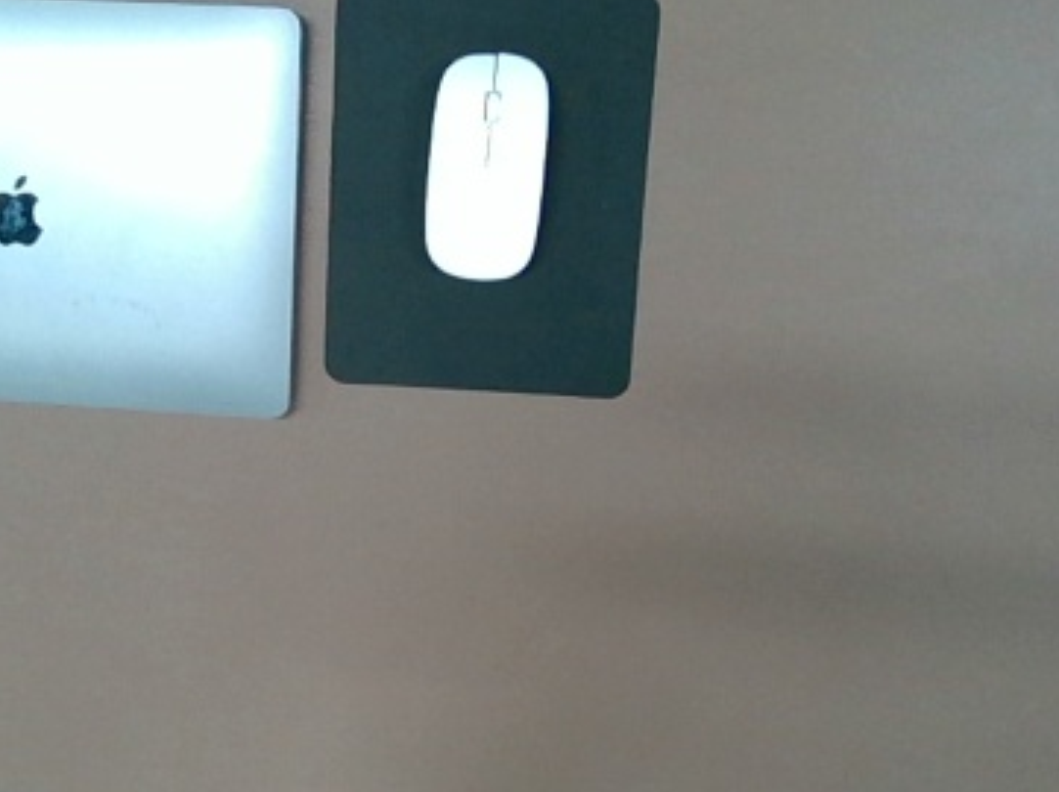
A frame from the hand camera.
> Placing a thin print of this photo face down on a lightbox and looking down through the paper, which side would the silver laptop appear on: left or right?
right
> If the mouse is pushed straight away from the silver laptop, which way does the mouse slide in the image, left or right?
right
